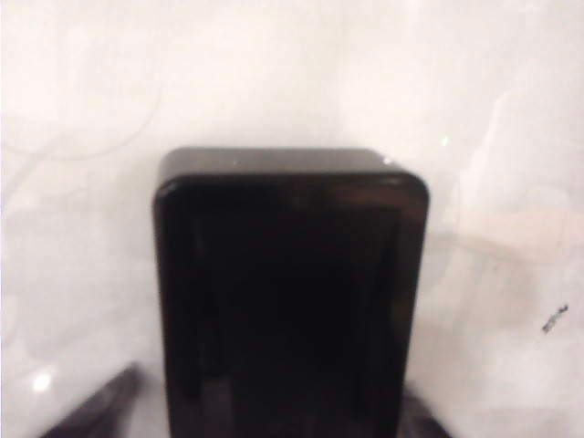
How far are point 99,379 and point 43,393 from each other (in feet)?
0.049

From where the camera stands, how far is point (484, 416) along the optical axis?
0.136 m

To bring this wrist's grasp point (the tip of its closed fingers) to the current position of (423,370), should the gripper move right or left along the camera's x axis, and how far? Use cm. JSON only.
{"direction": "right", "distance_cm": 4.6}

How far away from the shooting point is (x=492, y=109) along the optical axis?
4.04 inches

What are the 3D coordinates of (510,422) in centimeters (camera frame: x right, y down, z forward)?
(7.0, 6.7, 13.9)

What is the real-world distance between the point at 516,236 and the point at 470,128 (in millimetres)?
35

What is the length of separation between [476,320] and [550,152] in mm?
51

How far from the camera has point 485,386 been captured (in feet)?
0.432

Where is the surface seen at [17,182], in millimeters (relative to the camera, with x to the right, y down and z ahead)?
(-62, -8, 91)

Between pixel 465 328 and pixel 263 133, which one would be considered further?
pixel 465 328

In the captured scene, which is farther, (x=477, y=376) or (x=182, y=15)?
(x=477, y=376)

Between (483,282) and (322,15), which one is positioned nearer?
(322,15)

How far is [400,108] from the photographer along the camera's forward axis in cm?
9.9

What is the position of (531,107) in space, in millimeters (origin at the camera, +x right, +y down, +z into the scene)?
(58, -28, 104)

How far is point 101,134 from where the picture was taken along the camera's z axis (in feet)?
0.297

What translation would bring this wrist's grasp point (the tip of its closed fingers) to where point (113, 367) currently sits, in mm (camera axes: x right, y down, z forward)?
(-39, 0, 13)

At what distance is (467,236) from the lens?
0.367 feet

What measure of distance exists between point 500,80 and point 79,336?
0.398 ft

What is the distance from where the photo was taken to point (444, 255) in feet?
0.368

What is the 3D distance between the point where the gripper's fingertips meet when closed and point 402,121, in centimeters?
7.1

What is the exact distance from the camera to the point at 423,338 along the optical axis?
0.396ft

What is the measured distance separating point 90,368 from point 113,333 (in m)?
0.012

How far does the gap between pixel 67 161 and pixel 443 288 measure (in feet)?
0.326

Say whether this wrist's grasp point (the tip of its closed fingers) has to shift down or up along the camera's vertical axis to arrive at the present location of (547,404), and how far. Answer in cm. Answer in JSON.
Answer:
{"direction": "down", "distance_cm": 2.4}

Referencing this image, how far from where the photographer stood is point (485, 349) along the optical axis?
126mm
